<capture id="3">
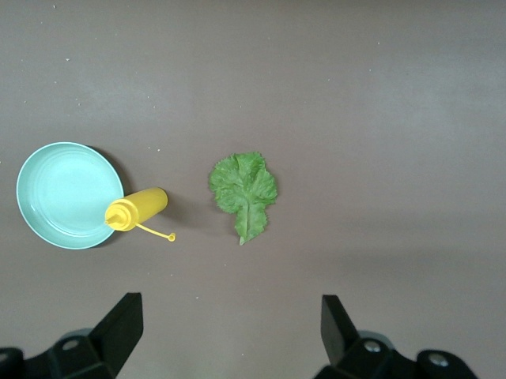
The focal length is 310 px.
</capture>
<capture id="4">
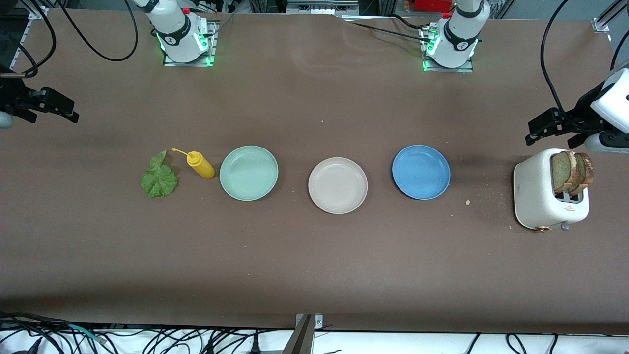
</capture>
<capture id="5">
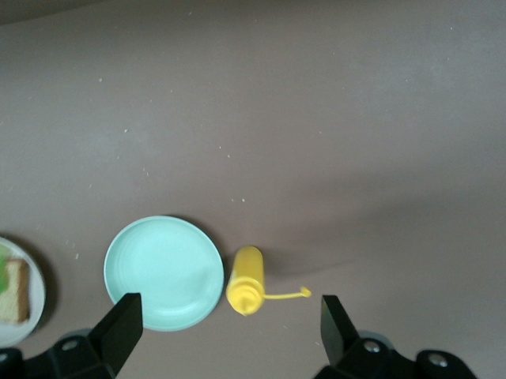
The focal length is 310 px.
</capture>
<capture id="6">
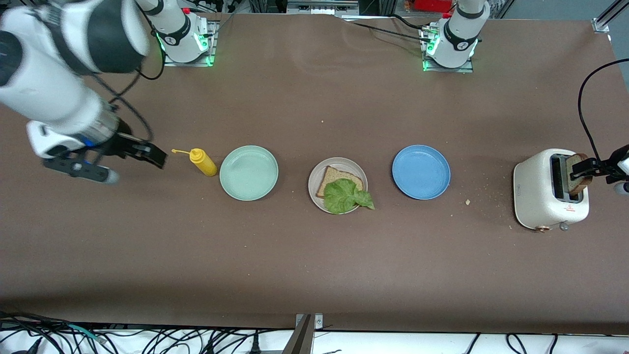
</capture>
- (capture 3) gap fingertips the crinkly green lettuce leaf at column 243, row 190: 15.4in
